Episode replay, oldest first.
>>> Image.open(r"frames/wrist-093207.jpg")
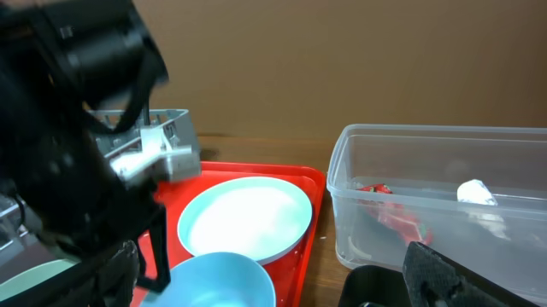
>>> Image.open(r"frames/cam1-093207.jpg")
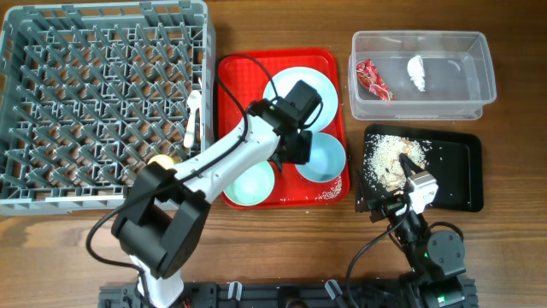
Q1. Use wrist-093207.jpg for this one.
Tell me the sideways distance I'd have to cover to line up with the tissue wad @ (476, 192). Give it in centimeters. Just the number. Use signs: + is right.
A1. 25

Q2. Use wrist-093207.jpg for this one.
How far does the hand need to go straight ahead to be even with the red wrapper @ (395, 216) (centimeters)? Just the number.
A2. 14

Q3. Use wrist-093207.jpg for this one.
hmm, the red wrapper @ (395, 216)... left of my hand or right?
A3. right

